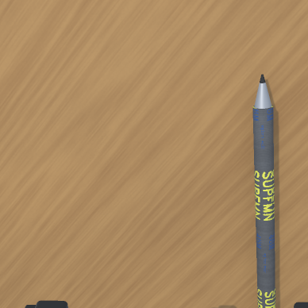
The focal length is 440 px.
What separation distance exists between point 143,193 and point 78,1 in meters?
0.08

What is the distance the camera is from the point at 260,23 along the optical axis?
0.16 metres

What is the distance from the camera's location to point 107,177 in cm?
17.7

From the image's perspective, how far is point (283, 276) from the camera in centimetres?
19.2

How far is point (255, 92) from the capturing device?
0.17 m

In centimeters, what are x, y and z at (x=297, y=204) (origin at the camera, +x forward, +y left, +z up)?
(18.0, -5.8, -2.0)

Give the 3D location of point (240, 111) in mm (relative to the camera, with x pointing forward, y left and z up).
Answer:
(167, -33, 16)

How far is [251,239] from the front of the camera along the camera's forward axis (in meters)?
0.19

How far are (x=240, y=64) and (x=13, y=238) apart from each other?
0.387 ft

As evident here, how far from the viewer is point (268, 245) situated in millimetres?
178

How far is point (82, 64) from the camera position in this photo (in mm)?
162

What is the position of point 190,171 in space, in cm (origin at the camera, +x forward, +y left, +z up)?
(17.6, -1.4, -0.7)

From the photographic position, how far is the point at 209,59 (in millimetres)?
161

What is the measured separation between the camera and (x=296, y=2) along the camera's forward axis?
154 mm
